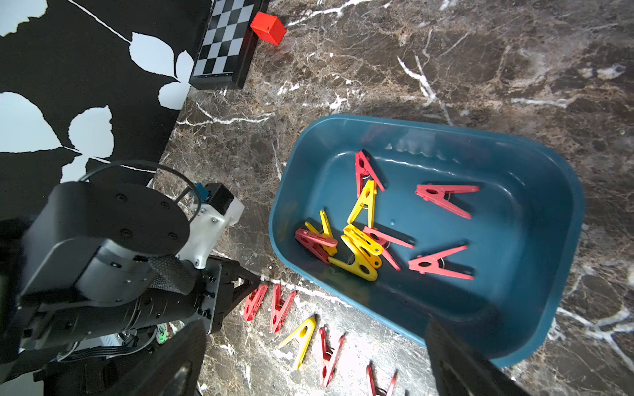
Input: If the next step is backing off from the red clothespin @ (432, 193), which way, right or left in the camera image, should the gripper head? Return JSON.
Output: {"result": "left"}
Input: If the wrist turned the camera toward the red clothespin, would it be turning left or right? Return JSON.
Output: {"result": "right"}
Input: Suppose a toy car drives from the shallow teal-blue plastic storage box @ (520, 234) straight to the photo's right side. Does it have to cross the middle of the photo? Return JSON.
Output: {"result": "no"}
